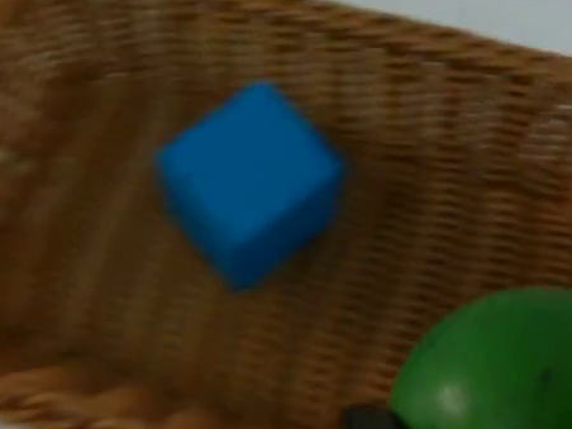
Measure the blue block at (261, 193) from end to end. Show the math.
Real size ≈ 6.4 cm
Opposite edges: (202, 119), (301, 244)
Apparent size = sqrt((301 - 202)^2 + (244 - 119)^2) = 159 px
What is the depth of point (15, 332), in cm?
31.8
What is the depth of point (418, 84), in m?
0.310
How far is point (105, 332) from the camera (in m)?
0.316
